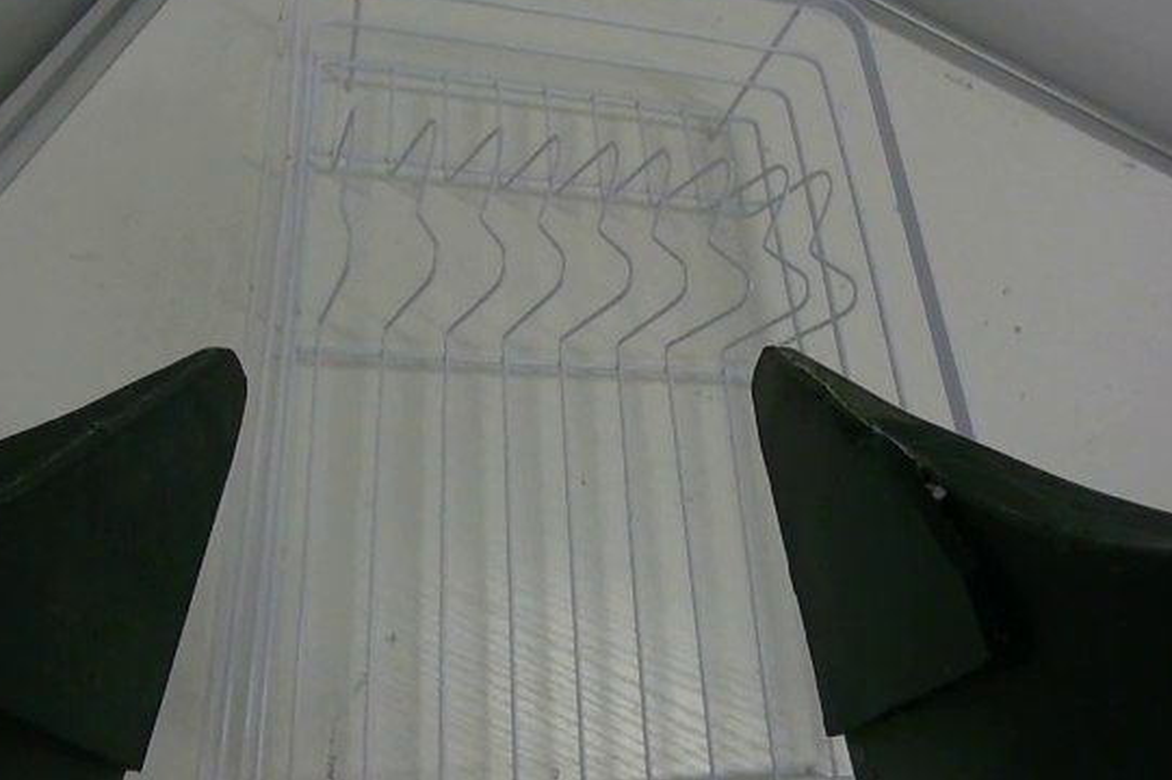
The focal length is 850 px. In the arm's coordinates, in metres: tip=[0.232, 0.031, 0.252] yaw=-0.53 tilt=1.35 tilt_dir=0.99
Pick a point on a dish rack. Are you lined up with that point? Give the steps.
Dish rack: pixel (579, 180)
Going straight down, the gripper lands at: (370, 558)
Gap right in the picture ≈ 0.100 m
Gap up in the picture ≈ 0.208 m
Picture right, in the arm's axes = (cos(yaw), sin(yaw)) = (cos(-0.53), sin(-0.53)) = (0.863, -0.506)
Picture up, in the arm's axes = (-sin(yaw), cos(yaw)) = (0.506, 0.863)
Move = gap right × picture right + gap up × picture up = 0.100 × (0.863, -0.506) + 0.208 × (0.506, 0.863) = (0.192, 0.129) m
New position = tip + move = (0.232, 0.031) + (0.192, 0.129) = (0.424, 0.160) m
Length of the move = √(0.192² + 0.129²) = 0.231 m
Lined up (within 0.02 m)? 0.231 ≥ 0.02, so no
